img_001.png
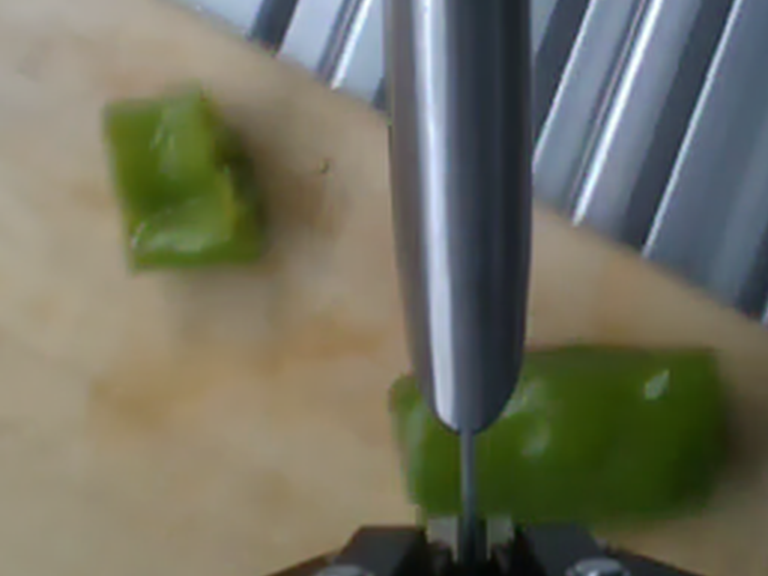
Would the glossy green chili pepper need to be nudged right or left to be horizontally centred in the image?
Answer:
Right.
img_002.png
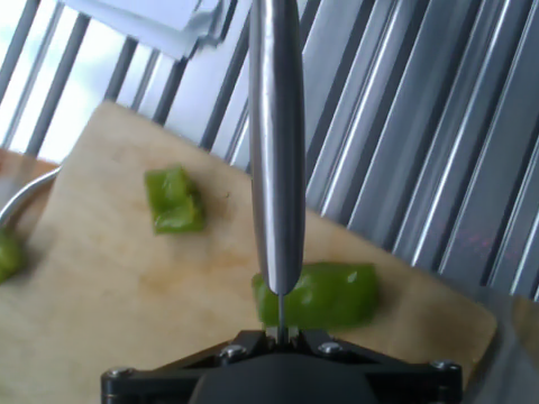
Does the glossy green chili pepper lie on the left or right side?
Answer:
Left.
